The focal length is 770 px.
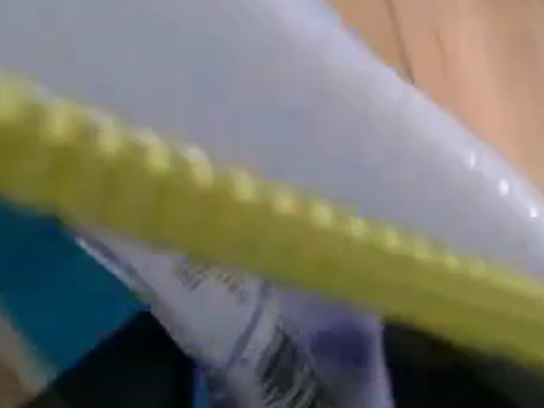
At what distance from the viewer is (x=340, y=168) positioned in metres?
0.09

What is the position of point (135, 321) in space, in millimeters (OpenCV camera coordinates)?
(-16, 14, 89)

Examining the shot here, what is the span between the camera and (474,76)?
0.810 feet

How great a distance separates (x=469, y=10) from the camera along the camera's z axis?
0.25 m

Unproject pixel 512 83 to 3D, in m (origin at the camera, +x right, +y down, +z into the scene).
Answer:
(0.080, -0.041, 0.259)

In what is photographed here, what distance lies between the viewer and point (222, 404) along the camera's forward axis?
0.10 metres

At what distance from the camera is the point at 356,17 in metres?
0.22

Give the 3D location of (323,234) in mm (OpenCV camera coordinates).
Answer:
(4, 3, 65)

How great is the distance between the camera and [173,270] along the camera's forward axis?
0.09 meters

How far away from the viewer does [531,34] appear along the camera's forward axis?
0.903 feet

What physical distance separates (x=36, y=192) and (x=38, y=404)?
24mm

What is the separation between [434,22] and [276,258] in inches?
7.63

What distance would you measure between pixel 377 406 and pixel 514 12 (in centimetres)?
20.0

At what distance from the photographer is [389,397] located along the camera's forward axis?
0.11 meters

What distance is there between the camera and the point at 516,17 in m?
0.27
